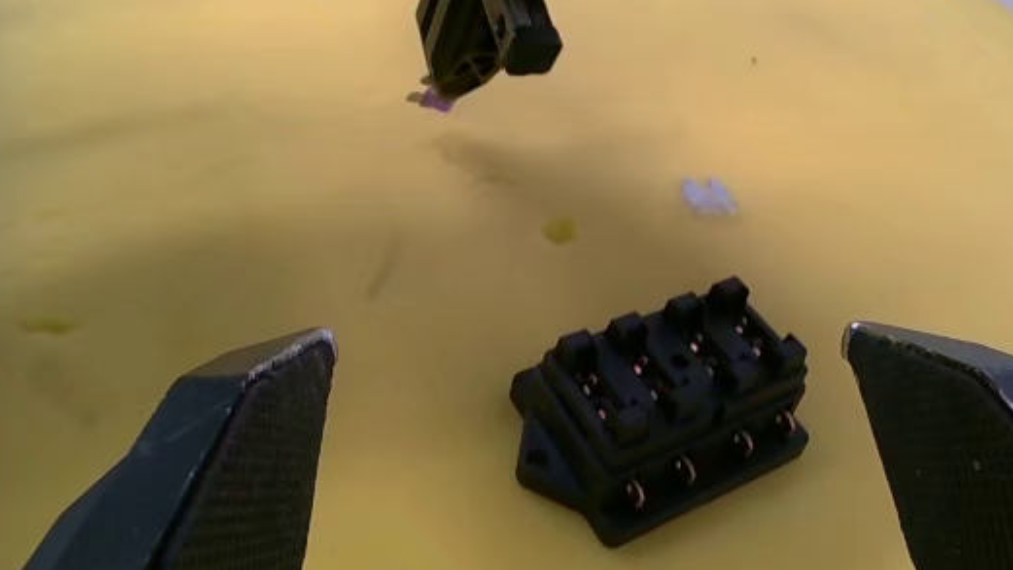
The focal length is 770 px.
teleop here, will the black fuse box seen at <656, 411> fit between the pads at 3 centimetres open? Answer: Nope.
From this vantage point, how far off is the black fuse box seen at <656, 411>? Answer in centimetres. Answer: 18 centimetres.
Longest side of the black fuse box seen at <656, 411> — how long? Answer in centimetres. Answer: 8 centimetres.
